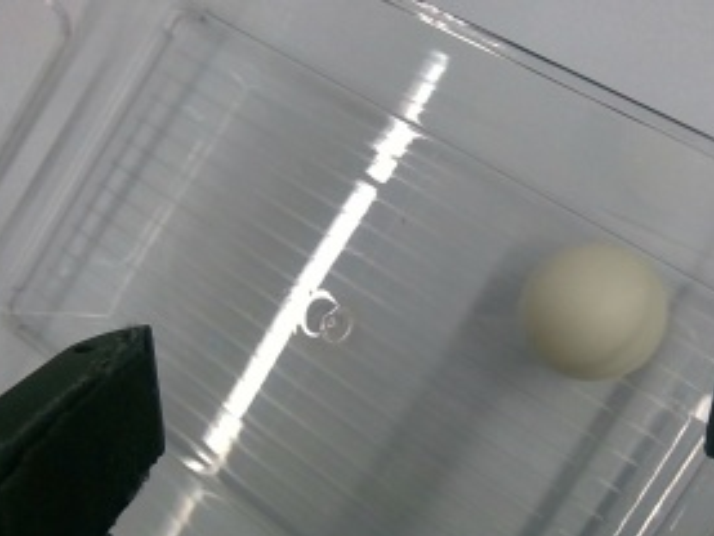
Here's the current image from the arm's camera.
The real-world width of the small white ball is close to 4.7 cm.
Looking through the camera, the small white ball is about 18.9 cm away.
